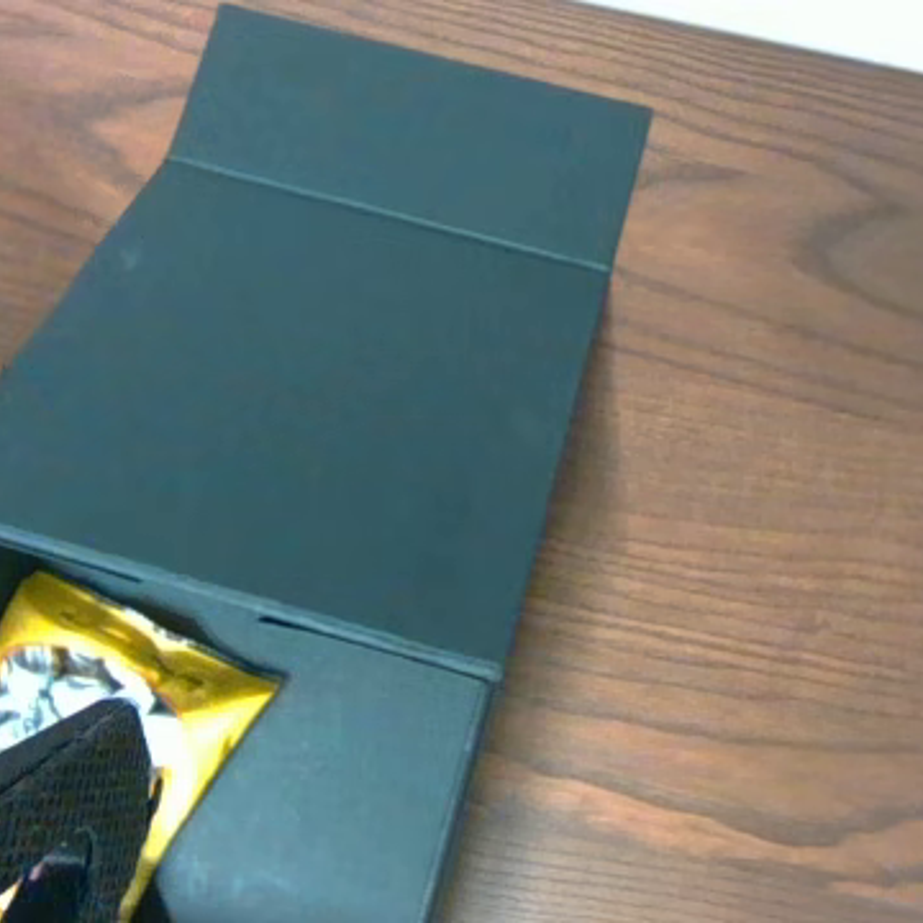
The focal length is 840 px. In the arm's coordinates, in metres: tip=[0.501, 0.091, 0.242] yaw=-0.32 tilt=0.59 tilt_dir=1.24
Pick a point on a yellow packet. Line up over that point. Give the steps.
Yellow packet: at (75, 655)
Going straight down, the gripper lands at: (536, 639)
Offset right in the picture ≈ -0.175 m
Offset up in the picture ≈ -0.006 m
Picture right, in the arm's axes = (cos(yaw), sin(yaw)) = (cos(-0.32), sin(-0.32)) = (0.949, -0.315)
Picture up, in the arm's axes = (-sin(yaw), cos(yaw)) = (0.315, 0.949)
Move = offset right × picture right + offset up × picture up = -0.175 × (0.949, -0.315) + (-0.006) × (0.315, 0.949) = (-0.168, 0.049) m
New position = tip + move = (0.501, 0.091) + (-0.168, 0.049) = (0.333, 0.140) m
Length of the move = √((-0.168)² + 0.049²) = 0.175 m
Already lined up (within 0.02 m)? 0.175 ≥ 0.02, so no
